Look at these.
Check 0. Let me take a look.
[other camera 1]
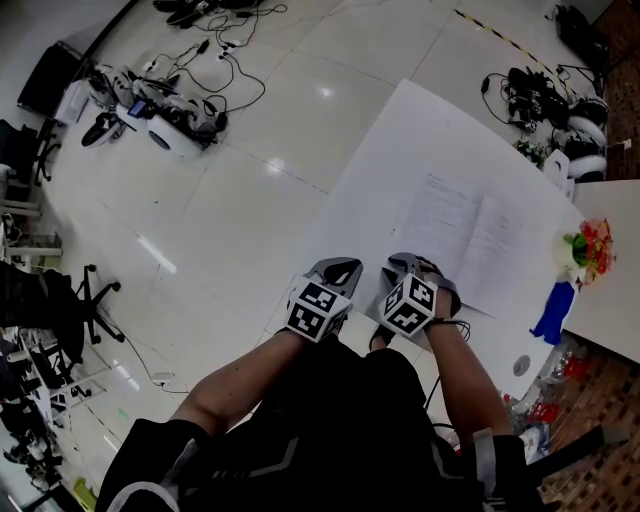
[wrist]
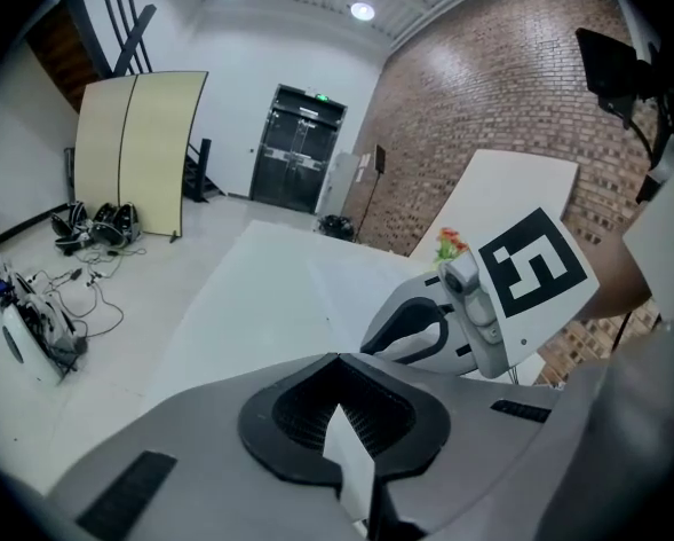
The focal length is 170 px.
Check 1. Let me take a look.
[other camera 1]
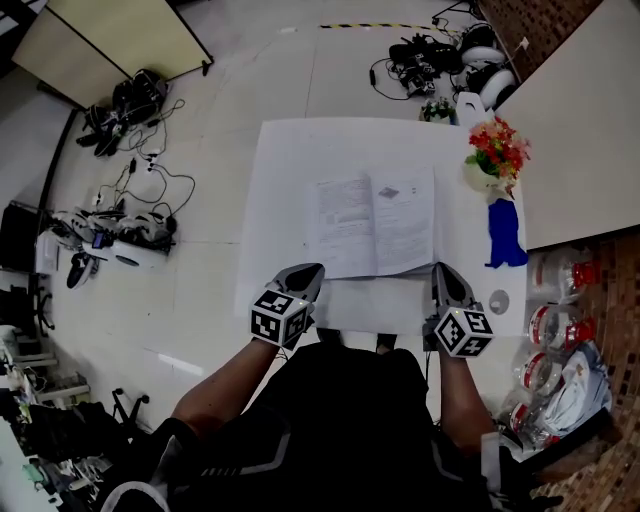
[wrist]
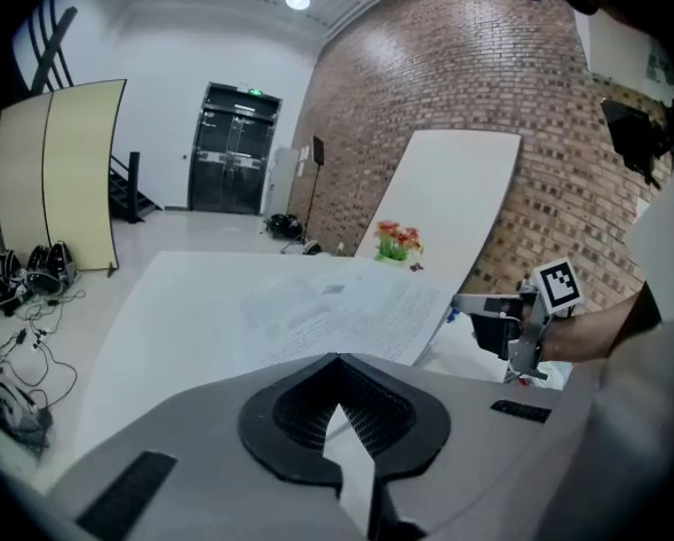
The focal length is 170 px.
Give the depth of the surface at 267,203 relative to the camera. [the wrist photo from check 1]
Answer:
Its depth is about 13.4 ft.
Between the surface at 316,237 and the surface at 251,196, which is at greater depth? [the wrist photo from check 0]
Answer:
The farther one is the surface at 251,196.
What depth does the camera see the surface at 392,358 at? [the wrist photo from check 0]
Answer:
About 0.5 ft from the camera.
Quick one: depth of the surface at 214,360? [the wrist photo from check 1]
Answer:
Approximately 0.6 ft.
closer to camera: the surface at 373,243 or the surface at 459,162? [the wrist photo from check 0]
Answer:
The surface at 459,162 is closer.
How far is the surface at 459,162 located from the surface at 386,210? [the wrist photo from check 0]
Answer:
4.1 ft or so.
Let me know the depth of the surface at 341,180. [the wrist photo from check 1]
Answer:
I'd estimate 7.4 ft.
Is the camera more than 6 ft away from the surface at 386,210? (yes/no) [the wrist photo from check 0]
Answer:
Yes.
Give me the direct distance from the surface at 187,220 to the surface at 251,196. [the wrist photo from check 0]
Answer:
Around 8.6 ft.
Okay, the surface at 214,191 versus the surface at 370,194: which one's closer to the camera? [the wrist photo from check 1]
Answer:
the surface at 370,194
